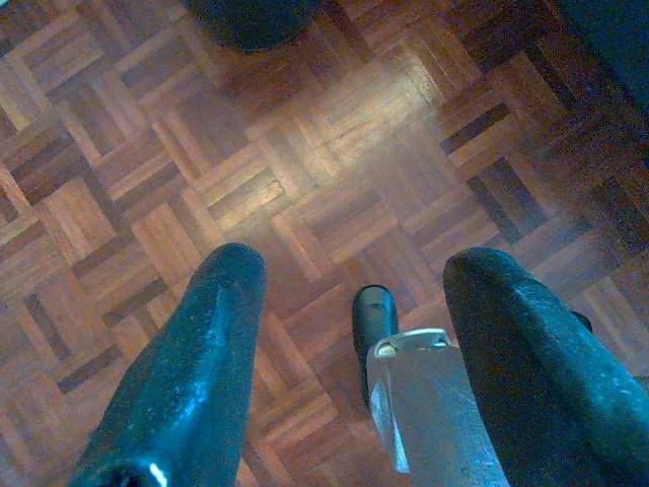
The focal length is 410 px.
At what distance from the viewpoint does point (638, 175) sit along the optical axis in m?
0.64

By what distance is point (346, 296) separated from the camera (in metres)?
0.66

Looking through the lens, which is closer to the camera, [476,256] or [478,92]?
[476,256]

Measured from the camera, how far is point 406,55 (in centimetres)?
67.5

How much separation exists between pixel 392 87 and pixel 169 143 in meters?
0.39

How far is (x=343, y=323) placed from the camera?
0.66 meters

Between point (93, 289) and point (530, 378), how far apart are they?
0.75 m

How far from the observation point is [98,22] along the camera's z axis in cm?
72.2

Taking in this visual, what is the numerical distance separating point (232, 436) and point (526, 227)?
0.68 metres

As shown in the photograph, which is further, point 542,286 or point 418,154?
point 418,154

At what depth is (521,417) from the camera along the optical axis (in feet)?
0.22

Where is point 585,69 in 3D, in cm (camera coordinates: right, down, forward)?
(42.3, -28.6, 65.4)

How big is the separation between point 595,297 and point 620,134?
26.6cm

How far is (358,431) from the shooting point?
25.42 inches

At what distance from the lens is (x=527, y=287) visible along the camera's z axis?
75 mm

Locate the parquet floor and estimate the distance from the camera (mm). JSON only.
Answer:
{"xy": [304, 174], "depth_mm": 673}

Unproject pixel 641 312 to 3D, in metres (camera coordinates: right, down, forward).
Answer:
(0.496, 0.106, 0.633)
